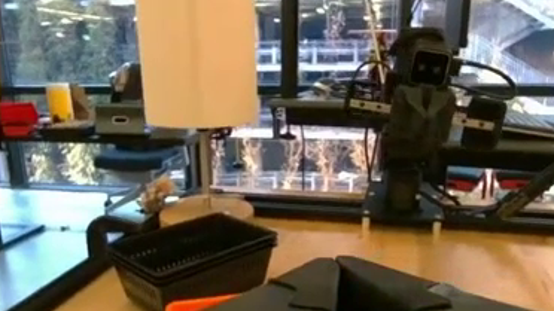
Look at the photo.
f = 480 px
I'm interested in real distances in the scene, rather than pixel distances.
Query: need distance the spot at (15,54) to the spot at (493,36)
No need to be exact.
Result: 326 centimeters
Query: From the viewpoint of this shot, is the spot at (15,54) under 700 centimeters away? True or false?
Result: true
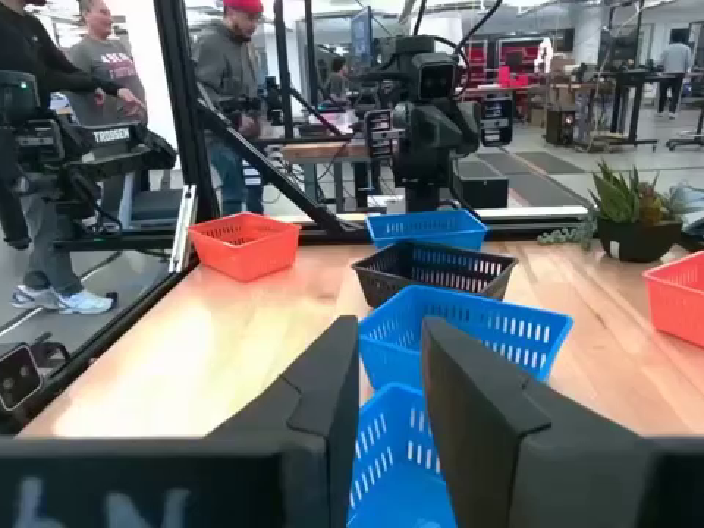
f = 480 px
Query: need distance the spot at (703,456) to the spot at (260,276)
No need to be exact.
Result: 65 centimeters
Query: From the viewpoint of this shot, is the spot at (434,456) under 20 centimeters away? True or false?
Result: false
